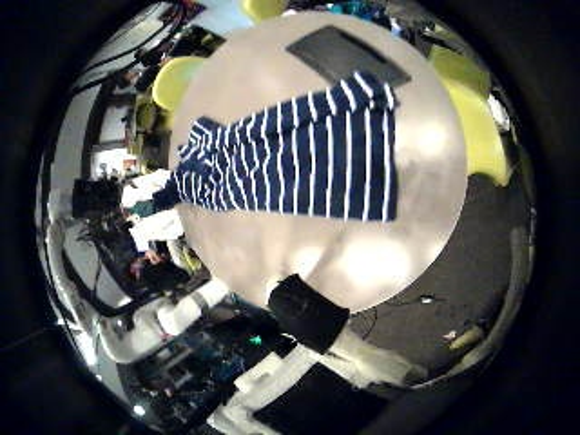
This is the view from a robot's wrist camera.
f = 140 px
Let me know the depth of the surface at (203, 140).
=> I'd estimate 28.7 cm.
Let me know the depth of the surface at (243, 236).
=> I'd estimate 33.0 cm.
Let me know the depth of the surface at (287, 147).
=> I'd estimate 21.1 cm.
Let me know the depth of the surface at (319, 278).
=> I'd estimate 25.7 cm.
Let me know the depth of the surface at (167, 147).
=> I'd estimate 163.9 cm.
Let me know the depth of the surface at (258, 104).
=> I'd estimate 23.6 cm.
